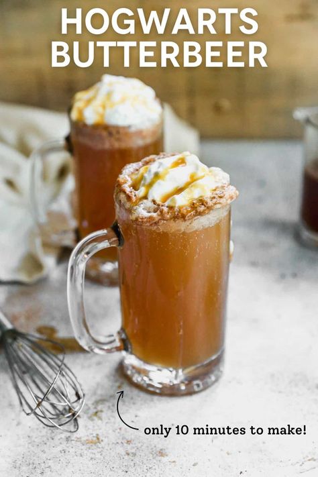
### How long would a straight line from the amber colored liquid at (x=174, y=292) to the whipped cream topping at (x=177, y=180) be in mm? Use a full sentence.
The distance separating the amber colored liquid at (x=174, y=292) and the whipped cream topping at (x=177, y=180) is roughly 77 mm.

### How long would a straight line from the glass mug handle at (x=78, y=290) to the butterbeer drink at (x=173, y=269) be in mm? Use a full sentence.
The distance separating the glass mug handle at (x=78, y=290) and the butterbeer drink at (x=173, y=269) is roughly 76 mm.

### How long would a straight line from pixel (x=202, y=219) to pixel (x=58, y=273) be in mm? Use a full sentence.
The distance separating pixel (x=202, y=219) and pixel (x=58, y=273) is roughly 256 mm.

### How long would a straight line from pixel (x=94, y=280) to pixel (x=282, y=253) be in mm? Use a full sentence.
The distance separating pixel (x=94, y=280) and pixel (x=282, y=253) is roughly 171 mm.

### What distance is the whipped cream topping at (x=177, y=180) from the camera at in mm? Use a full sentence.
The depth of the whipped cream topping at (x=177, y=180) is 687 mm.

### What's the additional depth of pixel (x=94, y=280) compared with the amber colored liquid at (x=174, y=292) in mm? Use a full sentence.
In this image, pixel (x=94, y=280) is behind the amber colored liquid at (x=174, y=292) by roughly 191 mm.

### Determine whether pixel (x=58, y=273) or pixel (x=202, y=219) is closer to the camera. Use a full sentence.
Looking at pixel (x=58, y=273) and pixel (x=202, y=219), what sits nearer the lens is pixel (x=202, y=219).

